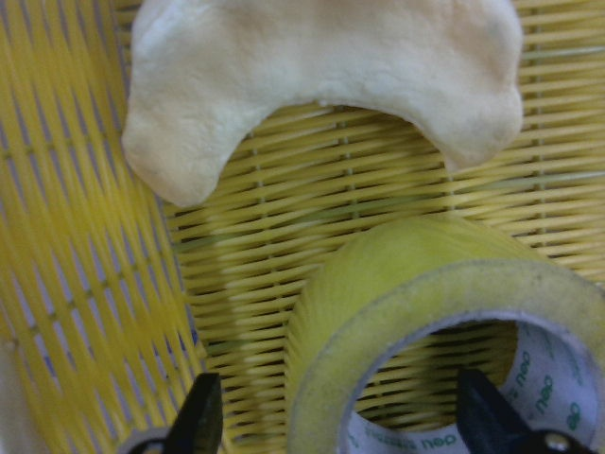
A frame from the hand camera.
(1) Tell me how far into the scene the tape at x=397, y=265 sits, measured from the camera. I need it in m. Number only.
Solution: 0.128
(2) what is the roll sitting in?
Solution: a yellow woven basket
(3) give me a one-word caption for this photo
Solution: basket
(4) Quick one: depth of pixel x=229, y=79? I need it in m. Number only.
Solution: 0.116
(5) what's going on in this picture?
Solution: a robot's gripper is over a yellow woven basket that holds a roll of tape and a pale curved object.
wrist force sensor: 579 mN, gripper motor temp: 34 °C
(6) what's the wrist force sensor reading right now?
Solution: the wrist force sensor reads 579 mN.
